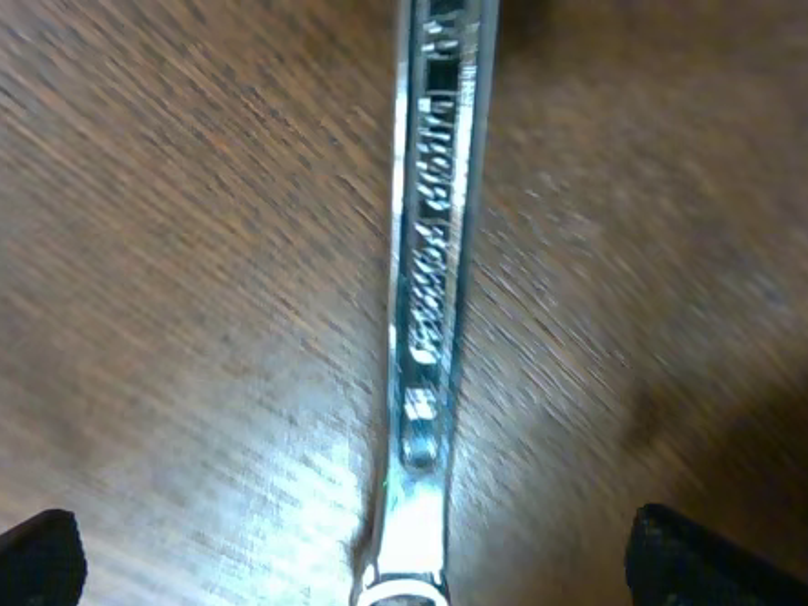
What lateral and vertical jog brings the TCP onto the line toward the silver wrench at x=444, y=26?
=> Pointing the fingers straight at the silver wrench at x=444, y=26 calls for a shift of 1.1 centimetres right and 7.4 centimetres up.
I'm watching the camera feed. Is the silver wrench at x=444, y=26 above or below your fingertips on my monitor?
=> The silver wrench at x=444, y=26 appears above the fingertips in the picture.
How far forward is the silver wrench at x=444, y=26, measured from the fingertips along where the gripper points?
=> Moving straight along its axis, the tool tip reaches the level of the silver wrench at x=444, y=26 after 0.6 centimetres.
